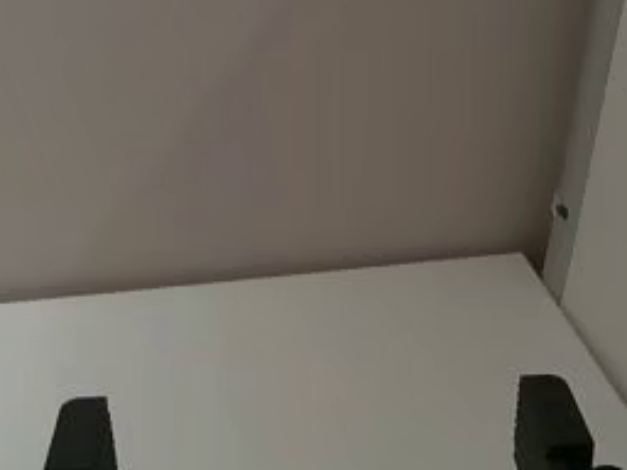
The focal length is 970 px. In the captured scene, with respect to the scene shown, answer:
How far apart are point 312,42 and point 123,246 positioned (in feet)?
0.51

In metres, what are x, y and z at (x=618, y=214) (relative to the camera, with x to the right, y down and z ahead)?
(0.151, -0.011, 0.483)

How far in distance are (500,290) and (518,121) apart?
9.8 cm

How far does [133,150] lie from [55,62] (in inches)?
2.50

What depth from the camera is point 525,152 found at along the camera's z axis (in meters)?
0.55

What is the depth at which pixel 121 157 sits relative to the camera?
19.79 inches

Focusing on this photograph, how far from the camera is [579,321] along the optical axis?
0.54 metres

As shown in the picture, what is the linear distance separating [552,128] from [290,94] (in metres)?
0.15

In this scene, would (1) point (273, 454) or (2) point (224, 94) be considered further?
(2) point (224, 94)

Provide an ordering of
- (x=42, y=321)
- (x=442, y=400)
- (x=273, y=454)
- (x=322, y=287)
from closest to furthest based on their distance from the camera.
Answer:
(x=273, y=454)
(x=442, y=400)
(x=42, y=321)
(x=322, y=287)

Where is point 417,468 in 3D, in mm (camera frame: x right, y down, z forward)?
(48, 107, 452)

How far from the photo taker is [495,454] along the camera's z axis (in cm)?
46.1

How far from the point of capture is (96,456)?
156 millimetres

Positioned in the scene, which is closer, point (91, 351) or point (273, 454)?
point (273, 454)

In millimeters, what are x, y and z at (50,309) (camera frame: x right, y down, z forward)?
(-145, 41, 532)

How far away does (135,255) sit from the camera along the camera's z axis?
1.774 ft

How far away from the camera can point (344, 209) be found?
55.1 cm

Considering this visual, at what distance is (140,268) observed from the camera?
0.55m

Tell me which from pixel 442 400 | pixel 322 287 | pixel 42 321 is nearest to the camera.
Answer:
pixel 442 400

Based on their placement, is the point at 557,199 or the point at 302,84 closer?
the point at 302,84

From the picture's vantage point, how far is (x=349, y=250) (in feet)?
1.87

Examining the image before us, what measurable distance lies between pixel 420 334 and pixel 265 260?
98mm

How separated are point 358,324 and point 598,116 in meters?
0.17
